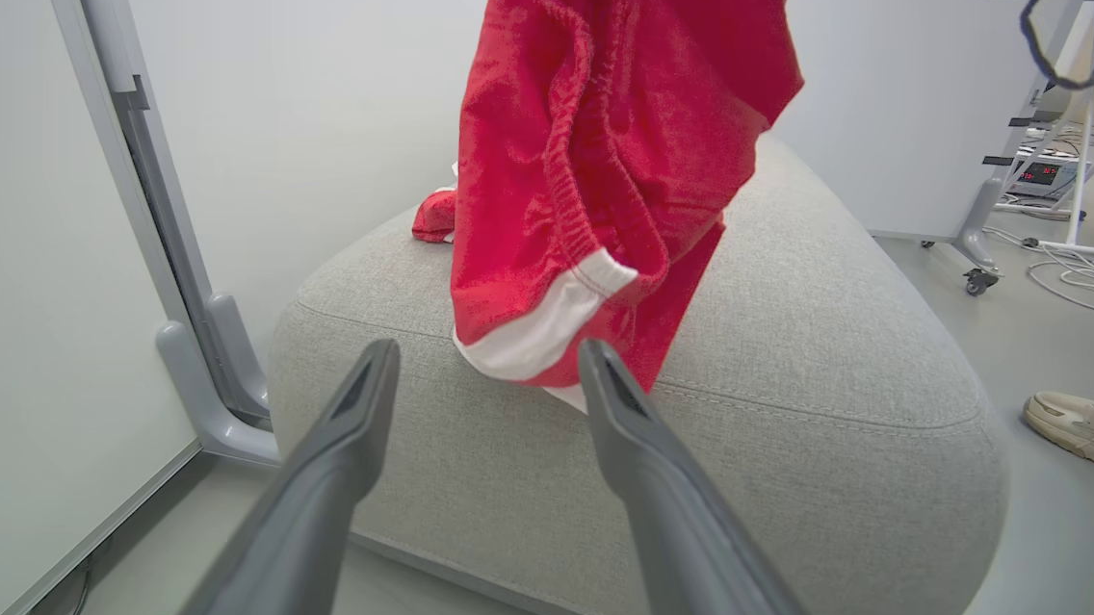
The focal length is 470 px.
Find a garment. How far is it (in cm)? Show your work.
Pixel: (635, 80)
Opposite edges: (460, 122), (721, 210)
Span in the image = sqrt((721 - 460)^2 + (210 - 122)^2) = 275 px
Real span ≈ 12.4 cm
Distance = focal length * real span / span in the image = 470 * 12.4 / 275 = 21.2 cm
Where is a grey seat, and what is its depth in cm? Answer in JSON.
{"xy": [819, 395], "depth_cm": 26.5}
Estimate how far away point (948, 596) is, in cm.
25.7
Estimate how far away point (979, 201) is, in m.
1.113
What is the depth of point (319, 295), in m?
0.393
